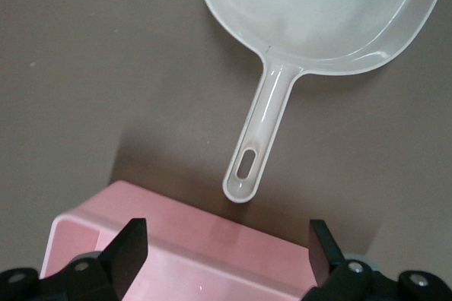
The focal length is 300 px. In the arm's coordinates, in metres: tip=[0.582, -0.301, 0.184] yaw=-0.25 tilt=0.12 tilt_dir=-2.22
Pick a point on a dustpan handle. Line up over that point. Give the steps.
Dustpan handle: pixel (249, 173)
Going straight down, the gripper lands at: (239, 173)
Offset right in the image ≈ 0.008 m
Offset up in the image ≈ -0.002 m
Image right, in the arm's axes = (cos(yaw), sin(yaw)) = (cos(-0.25), sin(-0.25)) = (0.969, -0.247)
Image up, in the arm's axes = (-sin(yaw), cos(yaw)) = (0.247, 0.969)
Move = offset right · image right + offset up · image up = 0.008 · (0.969, -0.247) + (-0.002) · (0.247, 0.969) = (0.007, -0.004) m
Target = tip + move = (0.582, -0.301) + (0.007, -0.004) = (0.589, -0.305) m
Distance to move = √(0.007² + (-0.004)²) = 0.008 m
Lined up before the move (within 0.02 m)? 0.008 < 0.02, so yes
